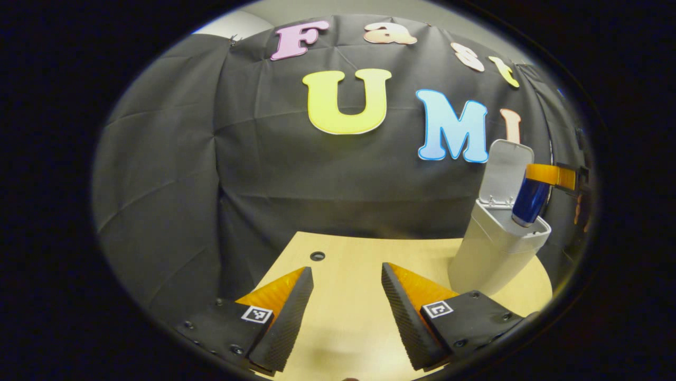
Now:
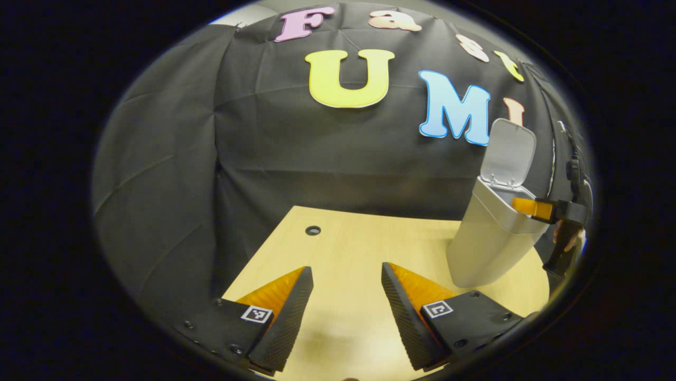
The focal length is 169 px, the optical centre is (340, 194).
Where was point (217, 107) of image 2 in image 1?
[216, 130]
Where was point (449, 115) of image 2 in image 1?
[447, 136]
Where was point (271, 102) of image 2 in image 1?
[270, 128]
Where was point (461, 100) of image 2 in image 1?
[458, 118]
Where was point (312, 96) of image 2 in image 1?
[311, 123]
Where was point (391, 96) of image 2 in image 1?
[389, 119]
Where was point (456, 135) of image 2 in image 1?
[454, 156]
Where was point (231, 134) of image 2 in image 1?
[231, 159]
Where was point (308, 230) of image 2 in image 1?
[313, 256]
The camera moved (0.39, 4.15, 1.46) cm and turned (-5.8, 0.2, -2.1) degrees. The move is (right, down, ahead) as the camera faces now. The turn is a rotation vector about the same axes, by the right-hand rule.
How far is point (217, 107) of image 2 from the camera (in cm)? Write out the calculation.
In image 1: (216, 130)
Lens distortion: too large to triangulate
Depth ≈ 53.4 cm
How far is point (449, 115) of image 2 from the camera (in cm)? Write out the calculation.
In image 1: (447, 136)
Lens distortion: too large to triangulate
Depth ≈ 40.9 cm
